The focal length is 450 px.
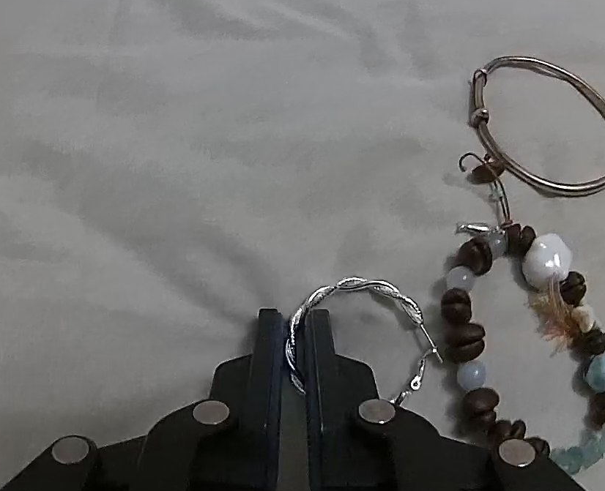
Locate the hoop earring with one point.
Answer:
[355,331]

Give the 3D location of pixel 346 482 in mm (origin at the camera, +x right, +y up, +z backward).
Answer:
(8, -40, -68)

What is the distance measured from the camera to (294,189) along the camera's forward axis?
0.446 ft

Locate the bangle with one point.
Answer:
(554, 130)

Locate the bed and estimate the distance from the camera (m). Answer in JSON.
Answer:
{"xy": [209, 39], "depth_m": 0.170}

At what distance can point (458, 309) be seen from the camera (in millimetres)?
111

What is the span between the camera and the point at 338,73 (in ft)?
0.524

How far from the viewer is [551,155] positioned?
0.471ft

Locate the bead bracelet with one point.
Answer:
(524, 331)

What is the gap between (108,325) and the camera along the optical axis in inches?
4.54

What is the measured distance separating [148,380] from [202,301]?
0.086ft

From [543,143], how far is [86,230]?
0.525 feet

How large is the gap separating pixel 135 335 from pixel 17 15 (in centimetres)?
20.2

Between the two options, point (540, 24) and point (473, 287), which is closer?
point (473, 287)

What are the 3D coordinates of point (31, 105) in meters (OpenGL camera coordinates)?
(-0.111, 0.055, -0.154)

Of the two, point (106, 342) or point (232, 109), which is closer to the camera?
point (106, 342)

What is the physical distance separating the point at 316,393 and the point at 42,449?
0.078m

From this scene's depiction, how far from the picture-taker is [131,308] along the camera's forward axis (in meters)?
0.118

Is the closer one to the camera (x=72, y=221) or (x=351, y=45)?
(x=72, y=221)

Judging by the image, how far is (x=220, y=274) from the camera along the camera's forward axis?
12.3 cm

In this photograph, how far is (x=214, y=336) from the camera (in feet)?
0.378
